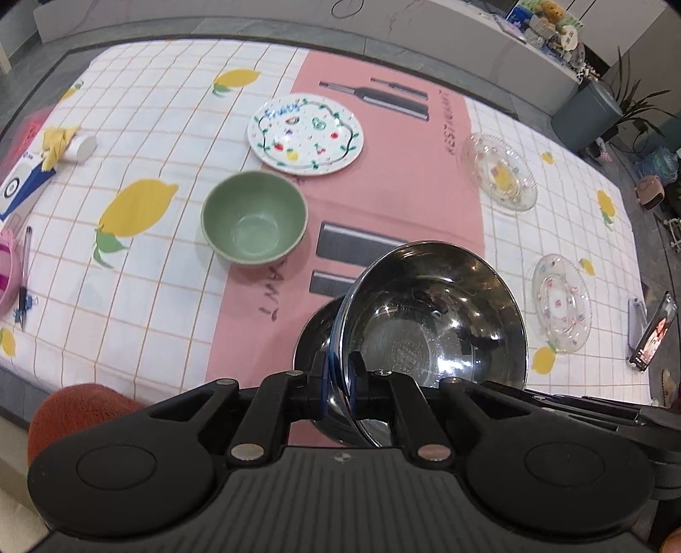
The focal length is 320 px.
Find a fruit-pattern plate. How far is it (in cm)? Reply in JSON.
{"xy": [559, 289], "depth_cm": 40.6}
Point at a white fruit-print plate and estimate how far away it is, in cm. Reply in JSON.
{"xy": [306, 135], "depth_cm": 37.6}
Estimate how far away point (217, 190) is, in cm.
27.8
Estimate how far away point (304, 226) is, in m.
0.28
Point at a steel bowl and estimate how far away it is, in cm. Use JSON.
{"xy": [431, 314], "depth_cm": 20.0}
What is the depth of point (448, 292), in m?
0.20
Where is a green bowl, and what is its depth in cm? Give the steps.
Location: (254, 218)
Edge pixels: (208, 241), (302, 194)
Apparent size = √((302 - 208)² + (241 - 194)²) = 105 px
Real size ≈ 9.9 cm
Distance from the camera = focal length · real size / apparent size = 320 · 9.9 / 105 = 30.2 cm
